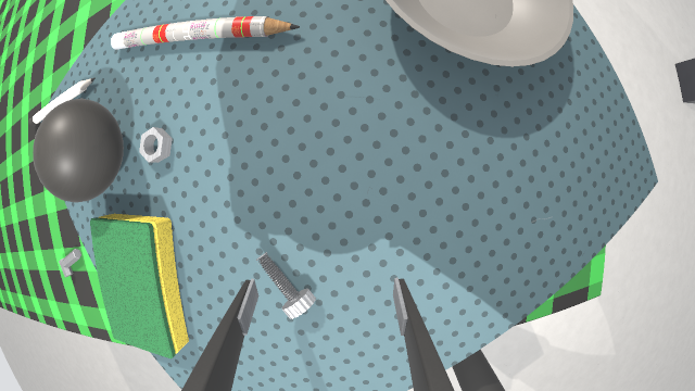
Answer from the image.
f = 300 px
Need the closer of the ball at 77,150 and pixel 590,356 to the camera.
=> the ball at 77,150
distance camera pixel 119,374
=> 45.5 inches
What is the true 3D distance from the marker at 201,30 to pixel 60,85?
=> 7.0 inches
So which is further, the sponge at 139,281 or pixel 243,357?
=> pixel 243,357
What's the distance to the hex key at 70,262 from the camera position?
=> 6.7 inches
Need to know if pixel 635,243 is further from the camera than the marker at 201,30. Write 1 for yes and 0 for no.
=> 1
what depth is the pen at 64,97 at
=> 6.1 inches
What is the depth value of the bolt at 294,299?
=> 6.0 inches
